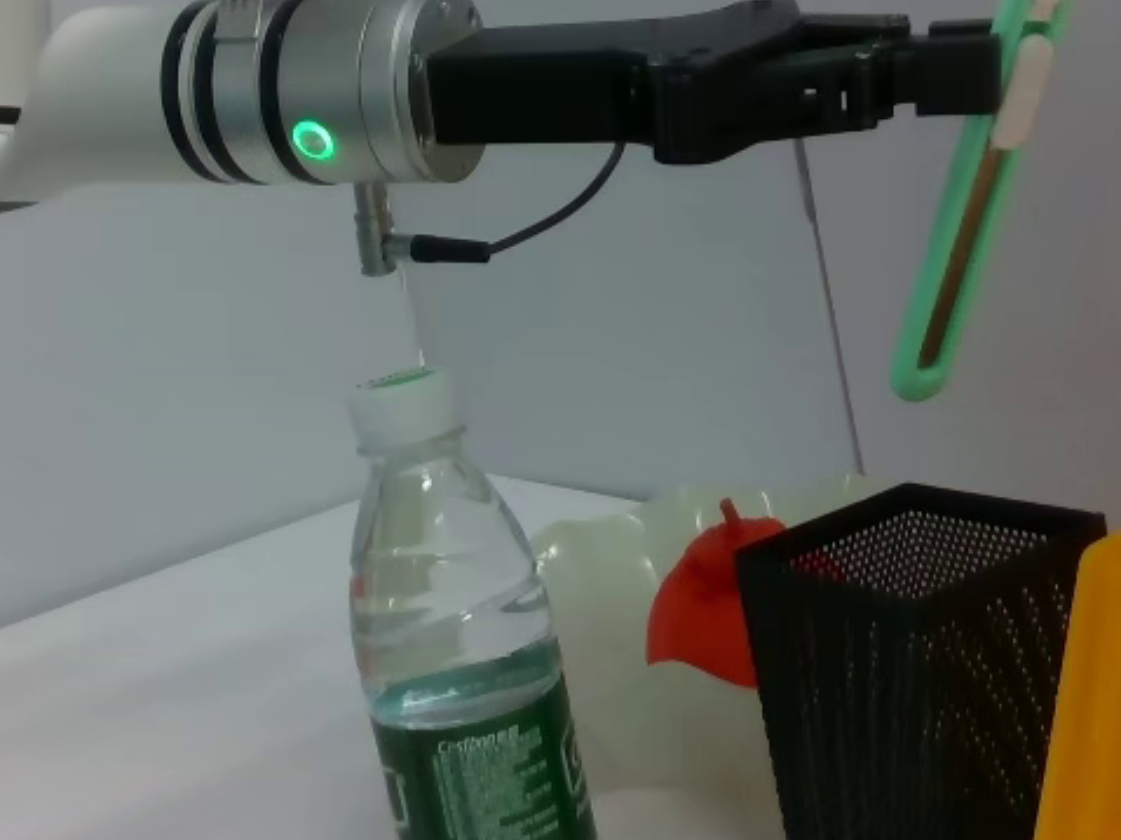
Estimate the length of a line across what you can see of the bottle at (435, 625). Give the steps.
Physical size ≈ 5.8 cm
Opposite edges: (354, 644), (548, 601)
Size in the image = √((548 - 354)² + (644 - 601)²) = 199 px
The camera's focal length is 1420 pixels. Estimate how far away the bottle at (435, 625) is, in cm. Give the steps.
Distance from the camera = focal length · physical size / size in the image = 1420 · 5.8 / 199 = 41.4 cm
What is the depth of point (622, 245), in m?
0.821
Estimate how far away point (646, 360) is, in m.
0.830
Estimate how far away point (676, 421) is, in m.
0.822
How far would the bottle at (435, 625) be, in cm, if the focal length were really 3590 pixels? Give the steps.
Distance from the camera = focal length · physical size / size in the image = 3590 · 5.8 / 199 = 104.6 cm
